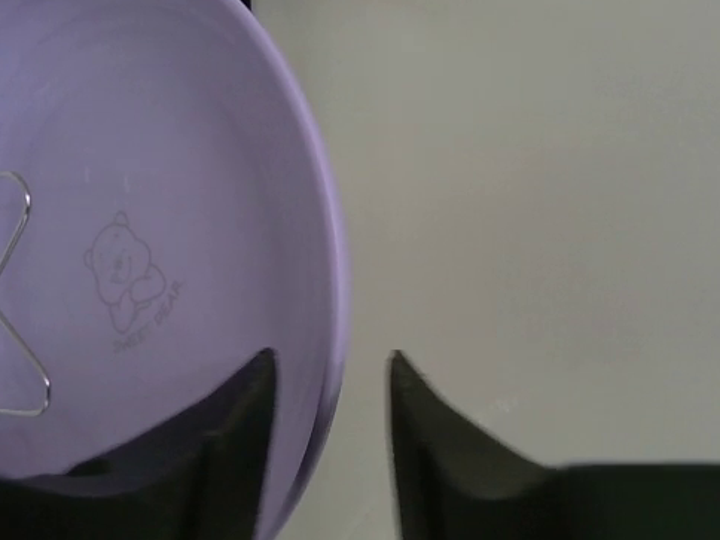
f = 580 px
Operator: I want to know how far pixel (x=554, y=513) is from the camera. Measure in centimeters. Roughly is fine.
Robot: 3 cm.
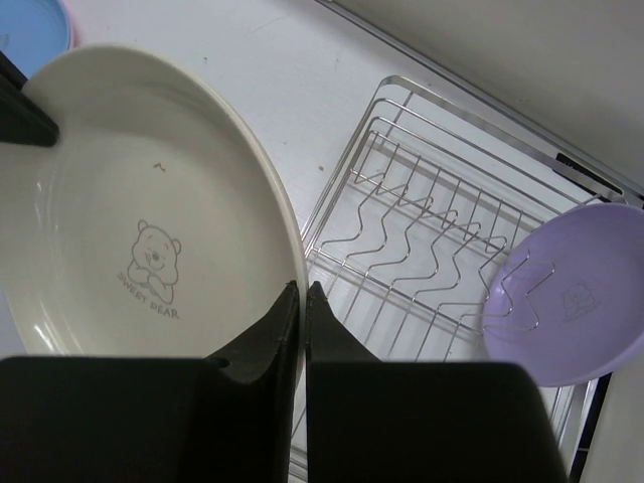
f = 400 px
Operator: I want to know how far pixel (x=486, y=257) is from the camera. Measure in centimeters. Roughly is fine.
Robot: 50 cm.
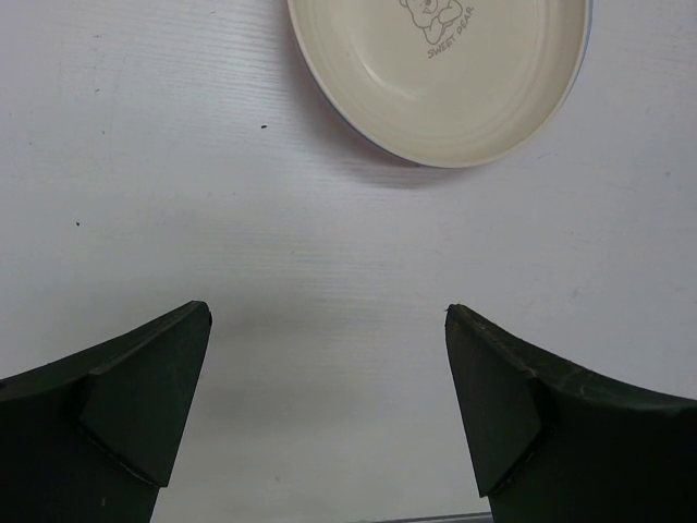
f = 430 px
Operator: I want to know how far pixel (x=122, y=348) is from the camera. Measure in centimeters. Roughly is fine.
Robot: 10 cm.
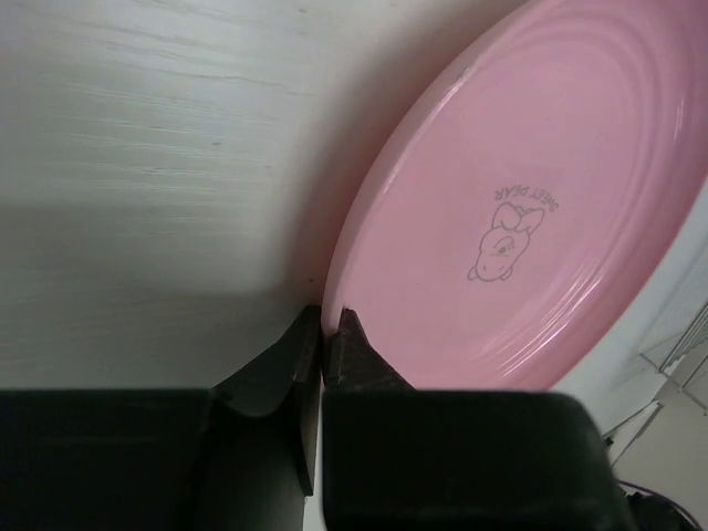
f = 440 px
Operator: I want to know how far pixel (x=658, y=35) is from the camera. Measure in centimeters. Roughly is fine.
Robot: 15 cm.
